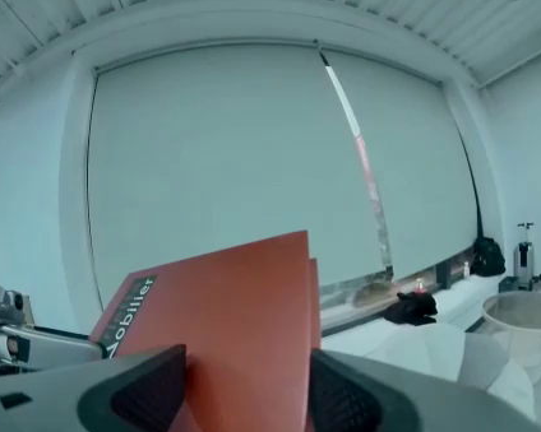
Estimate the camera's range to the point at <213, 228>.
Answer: The camera sees the point at <213, 228> at a depth of 37.7 inches.
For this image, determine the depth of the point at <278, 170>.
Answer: Measured from the camera, the point at <278, 170> is 43.3 inches away.
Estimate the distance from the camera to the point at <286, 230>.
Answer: The depth of the point at <286, 230> is 41.0 inches.
